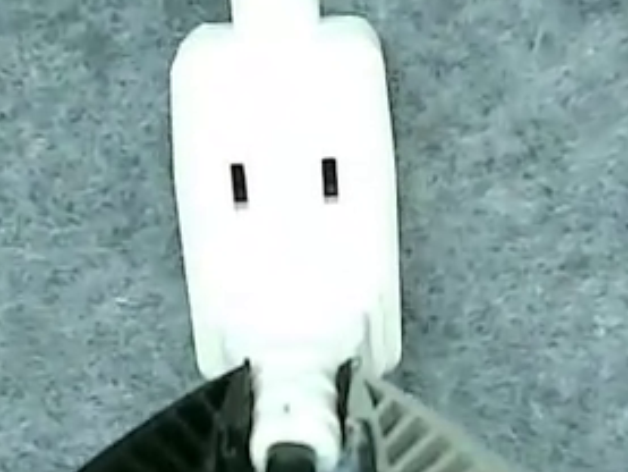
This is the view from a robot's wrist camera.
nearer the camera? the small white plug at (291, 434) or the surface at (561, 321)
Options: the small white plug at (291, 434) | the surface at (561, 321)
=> the small white plug at (291, 434)
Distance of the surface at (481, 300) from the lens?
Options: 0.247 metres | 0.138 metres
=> 0.138 metres
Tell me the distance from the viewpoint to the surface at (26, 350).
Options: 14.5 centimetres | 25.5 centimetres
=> 14.5 centimetres
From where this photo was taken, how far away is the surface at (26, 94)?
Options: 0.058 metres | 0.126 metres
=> 0.126 metres
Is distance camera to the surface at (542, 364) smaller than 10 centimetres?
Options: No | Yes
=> No
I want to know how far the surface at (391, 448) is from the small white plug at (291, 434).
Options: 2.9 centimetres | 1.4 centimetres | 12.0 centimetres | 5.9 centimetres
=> 1.4 centimetres
